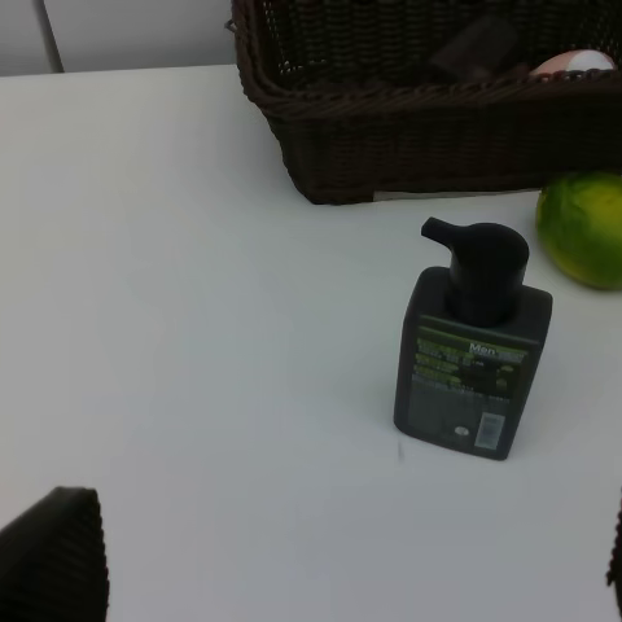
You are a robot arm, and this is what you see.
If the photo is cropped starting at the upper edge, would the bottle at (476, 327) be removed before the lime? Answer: no
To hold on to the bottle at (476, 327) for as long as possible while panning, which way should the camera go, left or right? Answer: right
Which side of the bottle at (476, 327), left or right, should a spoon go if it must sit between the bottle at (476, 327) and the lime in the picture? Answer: right
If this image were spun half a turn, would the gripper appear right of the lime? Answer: yes
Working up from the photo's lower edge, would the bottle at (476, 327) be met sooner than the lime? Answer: yes
